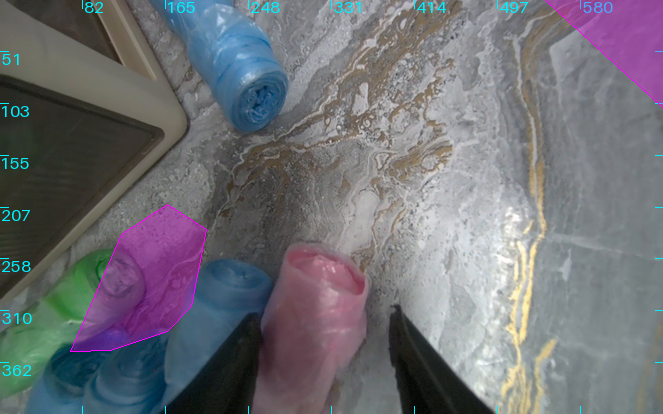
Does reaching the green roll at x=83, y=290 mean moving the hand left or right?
I'd say left.
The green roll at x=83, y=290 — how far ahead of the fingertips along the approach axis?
26 millimetres more.
